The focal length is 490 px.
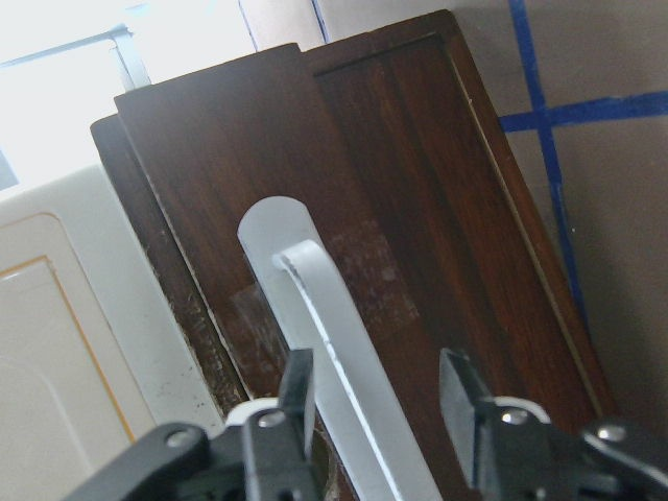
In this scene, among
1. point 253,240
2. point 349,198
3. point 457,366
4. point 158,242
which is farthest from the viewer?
point 349,198

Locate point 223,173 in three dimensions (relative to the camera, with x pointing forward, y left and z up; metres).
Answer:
(0.237, 0.058, 0.036)

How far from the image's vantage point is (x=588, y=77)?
21.9 cm

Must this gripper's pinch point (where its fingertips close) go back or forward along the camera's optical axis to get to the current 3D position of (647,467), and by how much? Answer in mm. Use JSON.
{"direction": "back", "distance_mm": 70}

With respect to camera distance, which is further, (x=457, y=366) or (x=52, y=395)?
(x=52, y=395)

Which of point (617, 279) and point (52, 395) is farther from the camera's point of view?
point (617, 279)

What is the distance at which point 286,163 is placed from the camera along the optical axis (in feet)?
0.804

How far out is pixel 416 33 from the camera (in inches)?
10.70

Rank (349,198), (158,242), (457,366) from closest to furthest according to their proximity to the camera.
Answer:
(457,366) < (158,242) < (349,198)

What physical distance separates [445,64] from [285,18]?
0.292m

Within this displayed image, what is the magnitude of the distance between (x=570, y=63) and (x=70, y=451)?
288 millimetres

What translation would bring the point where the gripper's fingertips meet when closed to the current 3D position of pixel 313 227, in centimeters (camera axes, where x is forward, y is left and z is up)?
(4.5, 2.3, 4.8)

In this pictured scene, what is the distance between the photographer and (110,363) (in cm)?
22.6

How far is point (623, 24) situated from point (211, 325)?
0.218 meters

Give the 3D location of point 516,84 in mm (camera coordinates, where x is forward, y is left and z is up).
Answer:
(259, -92, 87)

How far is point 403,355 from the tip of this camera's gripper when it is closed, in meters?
0.102

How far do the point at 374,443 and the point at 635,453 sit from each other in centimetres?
7.9

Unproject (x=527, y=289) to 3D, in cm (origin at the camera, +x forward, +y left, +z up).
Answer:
(28.1, -10.7, -2.4)

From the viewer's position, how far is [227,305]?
0.234 m

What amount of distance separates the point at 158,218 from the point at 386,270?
0.116 m

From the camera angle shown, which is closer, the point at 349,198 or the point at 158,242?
the point at 158,242

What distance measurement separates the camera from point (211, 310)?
228mm

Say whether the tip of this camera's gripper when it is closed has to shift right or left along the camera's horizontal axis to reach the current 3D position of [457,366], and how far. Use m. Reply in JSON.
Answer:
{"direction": "right", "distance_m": 0.021}

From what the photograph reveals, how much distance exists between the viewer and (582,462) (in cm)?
10.0

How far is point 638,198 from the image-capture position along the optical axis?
22.3cm

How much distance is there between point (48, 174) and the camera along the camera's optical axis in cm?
22.5
